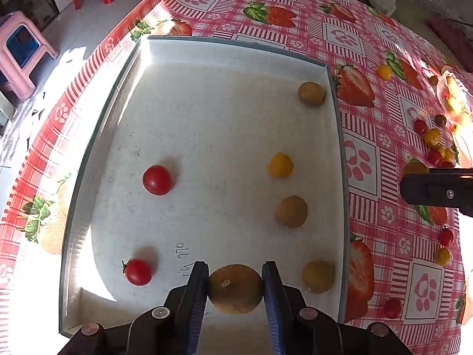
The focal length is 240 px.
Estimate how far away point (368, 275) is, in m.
0.193
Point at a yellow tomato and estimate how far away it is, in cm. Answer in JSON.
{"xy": [279, 165], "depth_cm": 19.0}
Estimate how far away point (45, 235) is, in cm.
15.9
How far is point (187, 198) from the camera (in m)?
0.189
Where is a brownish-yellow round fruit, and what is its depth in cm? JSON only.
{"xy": [235, 288], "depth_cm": 10.1}
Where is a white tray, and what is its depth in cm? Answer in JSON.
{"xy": [110, 108], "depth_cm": 17.6}
